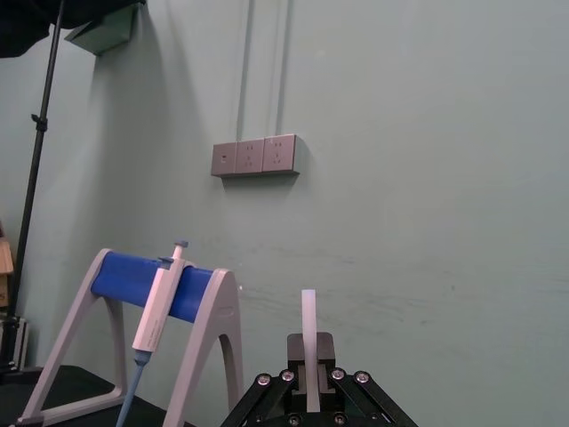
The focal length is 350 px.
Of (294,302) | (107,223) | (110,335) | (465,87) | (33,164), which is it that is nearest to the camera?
(465,87)

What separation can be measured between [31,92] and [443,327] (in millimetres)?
2144

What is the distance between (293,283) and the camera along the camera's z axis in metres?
0.808

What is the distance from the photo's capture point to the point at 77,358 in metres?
1.266

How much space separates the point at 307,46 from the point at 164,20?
25.43 inches

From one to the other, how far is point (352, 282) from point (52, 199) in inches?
55.30

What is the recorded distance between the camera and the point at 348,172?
76.7 centimetres

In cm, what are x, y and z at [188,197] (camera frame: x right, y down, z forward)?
(-29.2, -6.5, 103.2)

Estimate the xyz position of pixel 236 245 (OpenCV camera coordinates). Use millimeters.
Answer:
(-133, 70, 913)

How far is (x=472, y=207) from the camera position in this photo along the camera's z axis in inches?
24.74

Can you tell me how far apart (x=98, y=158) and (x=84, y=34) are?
46.2cm

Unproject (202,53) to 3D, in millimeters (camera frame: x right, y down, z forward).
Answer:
(-266, -512, 1077)

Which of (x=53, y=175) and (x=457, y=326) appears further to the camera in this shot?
(x=53, y=175)

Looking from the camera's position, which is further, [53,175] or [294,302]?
[53,175]

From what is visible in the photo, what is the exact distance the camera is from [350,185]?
0.761 meters

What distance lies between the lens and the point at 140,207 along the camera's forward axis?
115.3 centimetres

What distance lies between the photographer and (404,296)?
67.2 centimetres

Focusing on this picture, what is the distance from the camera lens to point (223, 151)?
0.933m

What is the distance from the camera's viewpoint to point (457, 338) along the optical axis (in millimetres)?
614

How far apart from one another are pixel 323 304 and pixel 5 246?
152.6cm

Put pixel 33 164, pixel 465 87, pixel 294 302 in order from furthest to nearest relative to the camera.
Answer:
pixel 33 164, pixel 294 302, pixel 465 87

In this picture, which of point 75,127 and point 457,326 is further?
point 75,127

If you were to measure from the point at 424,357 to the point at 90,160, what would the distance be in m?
1.350
